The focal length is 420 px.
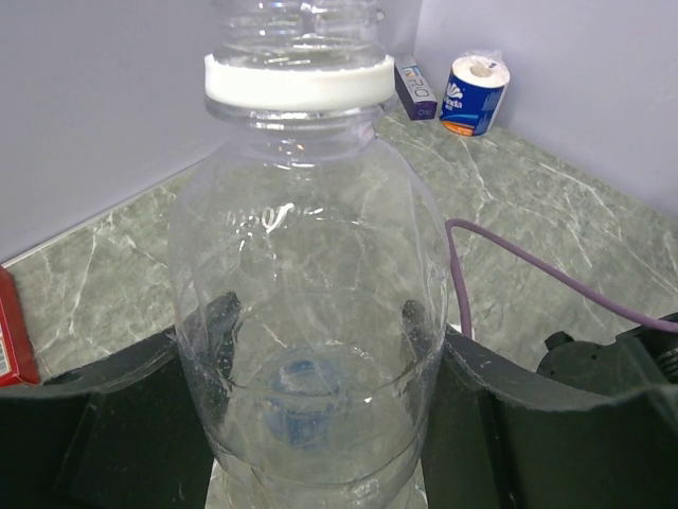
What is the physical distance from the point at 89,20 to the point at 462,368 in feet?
1.94

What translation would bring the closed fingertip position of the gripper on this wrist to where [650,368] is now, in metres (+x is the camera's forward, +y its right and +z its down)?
(0.090, 0.189, 0.047)

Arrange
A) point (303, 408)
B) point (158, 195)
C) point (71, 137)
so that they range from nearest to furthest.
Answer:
point (303, 408) < point (71, 137) < point (158, 195)

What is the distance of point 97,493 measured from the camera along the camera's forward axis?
0.221ft

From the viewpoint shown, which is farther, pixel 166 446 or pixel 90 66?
pixel 90 66

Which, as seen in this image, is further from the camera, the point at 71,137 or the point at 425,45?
the point at 425,45

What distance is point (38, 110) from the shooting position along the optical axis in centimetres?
50.2

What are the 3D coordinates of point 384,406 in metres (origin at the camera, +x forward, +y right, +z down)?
(0.074, 0.008, 0.027)

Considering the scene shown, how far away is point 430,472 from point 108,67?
60.7 centimetres

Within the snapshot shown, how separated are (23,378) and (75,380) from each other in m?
0.49

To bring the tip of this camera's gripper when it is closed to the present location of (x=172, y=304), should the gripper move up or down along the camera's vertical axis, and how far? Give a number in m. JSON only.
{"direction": "down", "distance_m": 0.045}

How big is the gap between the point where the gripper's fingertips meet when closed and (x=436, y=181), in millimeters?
596

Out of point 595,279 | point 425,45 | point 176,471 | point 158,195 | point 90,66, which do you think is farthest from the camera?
point 425,45

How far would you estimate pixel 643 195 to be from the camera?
718 mm

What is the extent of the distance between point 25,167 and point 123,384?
0.60m

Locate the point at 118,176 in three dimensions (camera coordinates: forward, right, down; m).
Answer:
(0.630, -0.336, -0.123)

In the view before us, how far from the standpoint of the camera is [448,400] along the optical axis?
9.0 centimetres

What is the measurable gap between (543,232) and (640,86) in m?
0.27

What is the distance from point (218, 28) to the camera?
23.41 inches

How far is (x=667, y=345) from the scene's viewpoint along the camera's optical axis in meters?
0.29

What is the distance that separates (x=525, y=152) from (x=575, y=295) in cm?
30.7

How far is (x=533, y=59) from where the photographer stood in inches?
28.92

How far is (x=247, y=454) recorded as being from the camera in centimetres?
7.3

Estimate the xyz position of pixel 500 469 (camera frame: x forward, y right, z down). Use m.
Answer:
(0.063, 0.025, 0.033)

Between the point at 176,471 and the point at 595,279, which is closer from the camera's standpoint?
the point at 176,471

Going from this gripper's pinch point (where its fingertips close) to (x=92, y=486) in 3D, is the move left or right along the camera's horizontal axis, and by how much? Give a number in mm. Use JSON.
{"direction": "left", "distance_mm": 33}

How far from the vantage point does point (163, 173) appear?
26.83 inches
